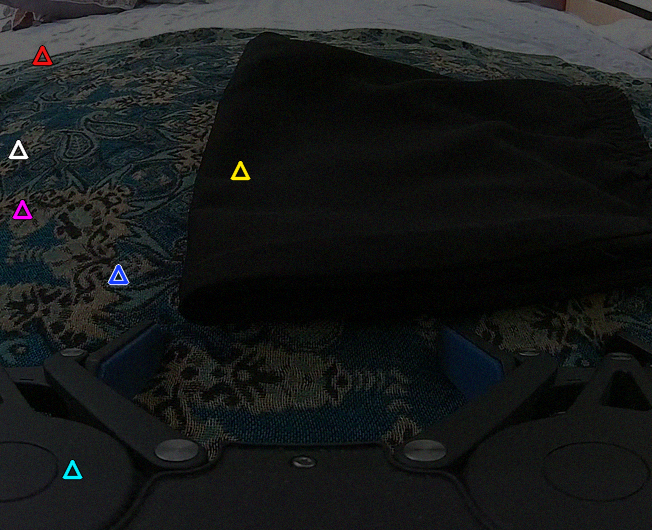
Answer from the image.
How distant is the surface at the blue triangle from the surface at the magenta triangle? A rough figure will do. About 98mm apart.
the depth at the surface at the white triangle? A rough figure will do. The surface at the white triangle sits about 252mm away.
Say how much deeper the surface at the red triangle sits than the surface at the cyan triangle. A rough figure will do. Depth difference is 447mm.
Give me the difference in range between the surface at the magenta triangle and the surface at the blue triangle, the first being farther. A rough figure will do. 31mm farther.
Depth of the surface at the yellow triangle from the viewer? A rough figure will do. 209mm, roughly.
